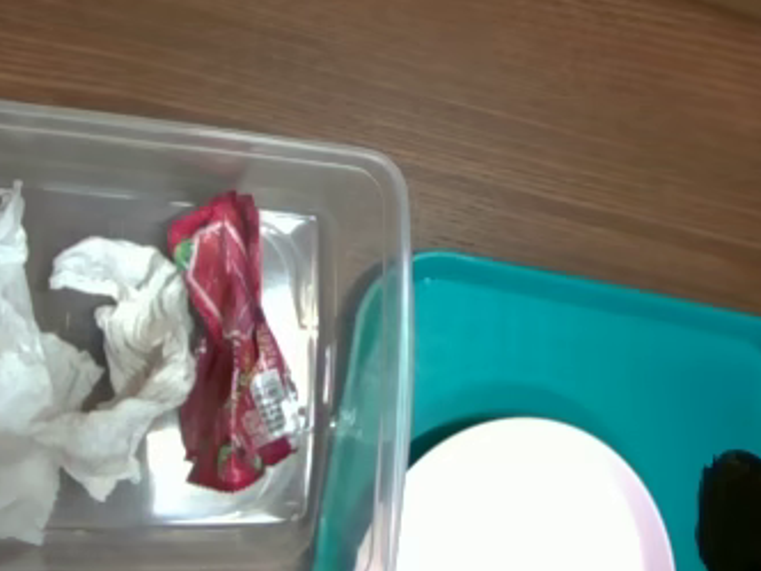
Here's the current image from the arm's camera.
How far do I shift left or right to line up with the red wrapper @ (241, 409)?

50 mm left.

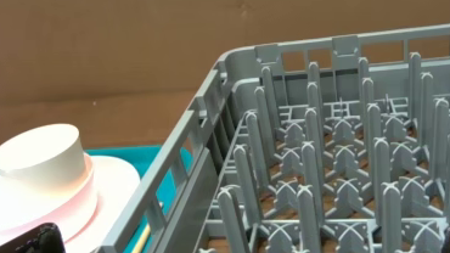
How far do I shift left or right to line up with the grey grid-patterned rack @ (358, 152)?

111 mm right.

